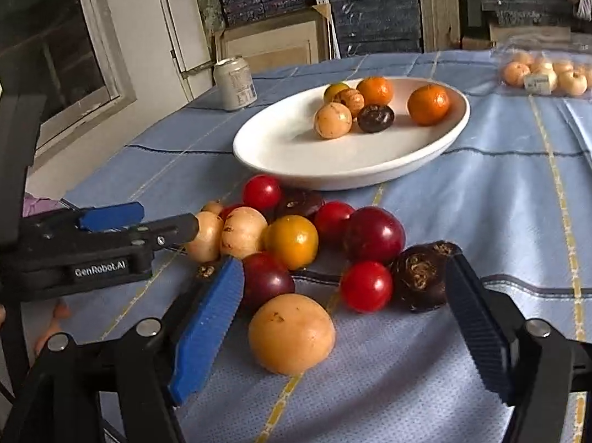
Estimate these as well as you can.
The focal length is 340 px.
Tell me how wide the red tomato at x=366, y=285 is. Roughly is fine.
Just about 3cm.
Which is farther away in this picture, the dark wrinkled fruit at x=420, y=277 or the orange-yellow fruit at x=291, y=333?
I think the dark wrinkled fruit.
Which is the more faraway one, the white plate at x=293, y=153 or the red tomato at x=366, y=285?
the white plate
